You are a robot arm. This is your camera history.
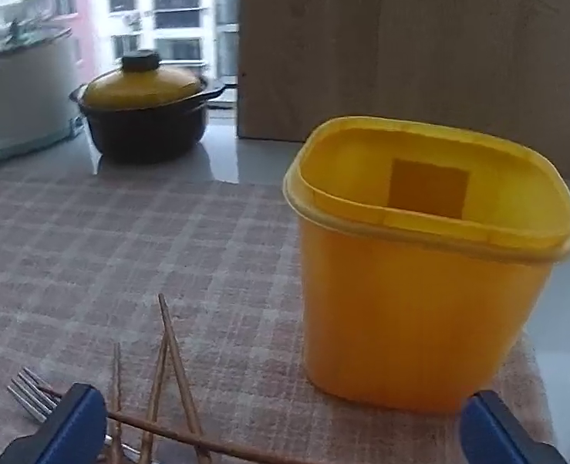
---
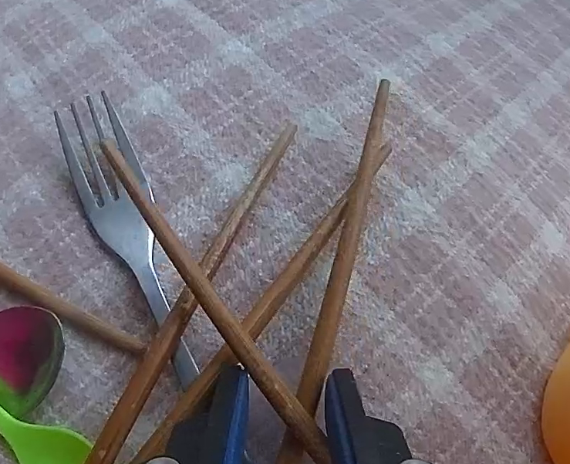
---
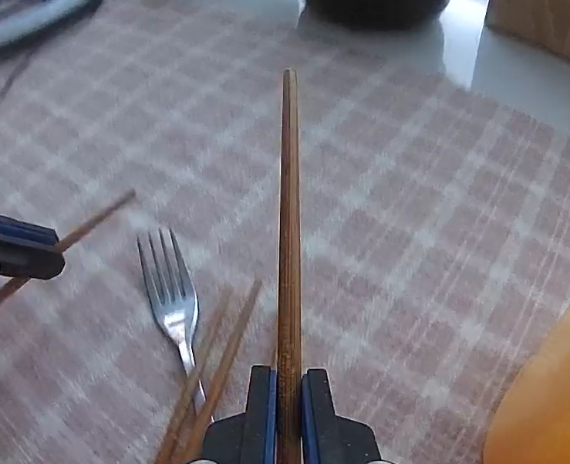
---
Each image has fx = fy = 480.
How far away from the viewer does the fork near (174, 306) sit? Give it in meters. 0.237 m
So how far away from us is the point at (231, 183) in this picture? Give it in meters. 0.286 m
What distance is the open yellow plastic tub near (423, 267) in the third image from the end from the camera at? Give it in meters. 0.197 m
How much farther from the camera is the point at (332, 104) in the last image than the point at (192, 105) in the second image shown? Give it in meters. 0.154 m
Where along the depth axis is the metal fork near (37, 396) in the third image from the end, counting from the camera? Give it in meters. 0.265 m
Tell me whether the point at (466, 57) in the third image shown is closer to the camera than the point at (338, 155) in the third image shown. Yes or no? no
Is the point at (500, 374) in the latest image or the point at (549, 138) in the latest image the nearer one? the point at (500, 374) in the latest image
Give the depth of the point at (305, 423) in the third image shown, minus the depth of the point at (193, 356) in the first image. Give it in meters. -0.207 m
